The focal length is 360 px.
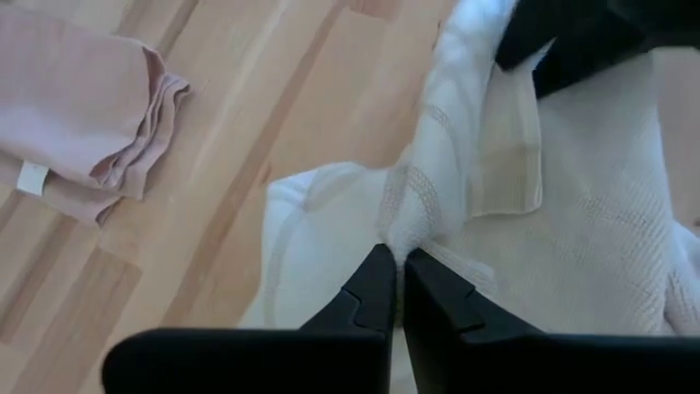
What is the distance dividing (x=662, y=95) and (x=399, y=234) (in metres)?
0.24

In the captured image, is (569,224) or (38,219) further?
(38,219)

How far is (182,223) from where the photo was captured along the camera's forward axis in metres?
0.25

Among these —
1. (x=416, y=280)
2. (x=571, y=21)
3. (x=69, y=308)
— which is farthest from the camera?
(x=69, y=308)

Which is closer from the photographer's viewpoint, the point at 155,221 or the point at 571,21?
the point at 571,21

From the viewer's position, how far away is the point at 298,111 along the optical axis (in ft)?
0.85

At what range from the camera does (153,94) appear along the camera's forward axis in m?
0.26

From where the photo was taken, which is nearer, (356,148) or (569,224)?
(569,224)

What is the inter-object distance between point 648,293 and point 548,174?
6.6 cm

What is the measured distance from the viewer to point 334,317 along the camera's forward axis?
0.06 m

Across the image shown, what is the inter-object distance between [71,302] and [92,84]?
0.514 feet

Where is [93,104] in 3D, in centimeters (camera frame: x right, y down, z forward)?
(-19.1, -7.0, 25.7)

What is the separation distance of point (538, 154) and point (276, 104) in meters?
0.18

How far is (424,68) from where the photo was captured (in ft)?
0.84

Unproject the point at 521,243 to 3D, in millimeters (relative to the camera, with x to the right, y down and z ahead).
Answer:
(82, 21, 173)

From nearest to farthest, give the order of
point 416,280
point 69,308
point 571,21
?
point 416,280 → point 571,21 → point 69,308

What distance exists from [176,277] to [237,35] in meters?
0.19

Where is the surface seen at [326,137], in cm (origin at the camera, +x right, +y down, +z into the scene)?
(-1.9, -4.5, 25.1)

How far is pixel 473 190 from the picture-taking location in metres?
0.17

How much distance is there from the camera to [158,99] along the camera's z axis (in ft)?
0.84

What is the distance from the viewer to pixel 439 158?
121 mm

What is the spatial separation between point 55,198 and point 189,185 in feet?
0.34

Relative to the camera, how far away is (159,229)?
24.7cm
